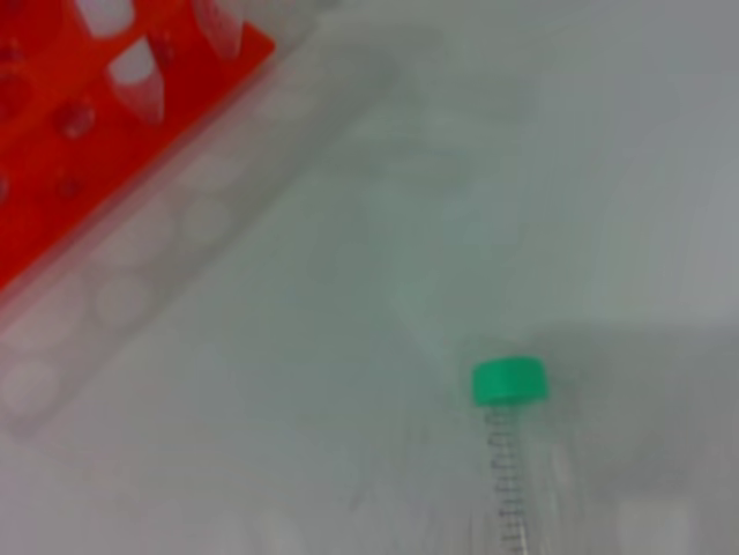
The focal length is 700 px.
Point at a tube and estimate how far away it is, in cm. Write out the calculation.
Position in the image: (510, 383)
Endpoints: (491, 463), (567, 450)
Size in pixels = √((567 - 491)² + (463 - 450)²) = 77 px
True size ≈ 2.6 cm
Distance = focal length × true size / size in pixels = 700 × 2.6 / 77 = 23.6 cm
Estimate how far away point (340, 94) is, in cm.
28.9
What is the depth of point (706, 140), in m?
0.29
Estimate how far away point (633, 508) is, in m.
0.23
